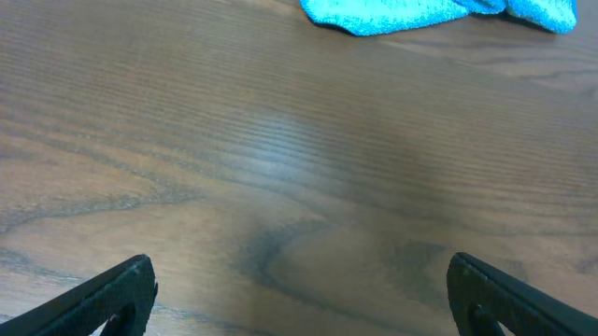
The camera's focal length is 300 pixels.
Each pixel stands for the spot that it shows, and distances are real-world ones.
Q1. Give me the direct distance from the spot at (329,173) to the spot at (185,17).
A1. 17.6 centimetres

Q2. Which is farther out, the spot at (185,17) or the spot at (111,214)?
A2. the spot at (185,17)

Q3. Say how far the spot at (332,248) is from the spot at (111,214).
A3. 12.9 centimetres

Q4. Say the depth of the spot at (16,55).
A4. 20.5 centimetres

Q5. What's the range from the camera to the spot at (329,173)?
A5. 20.7 centimetres

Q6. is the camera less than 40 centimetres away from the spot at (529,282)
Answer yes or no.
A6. yes

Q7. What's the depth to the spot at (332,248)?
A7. 18.4 centimetres

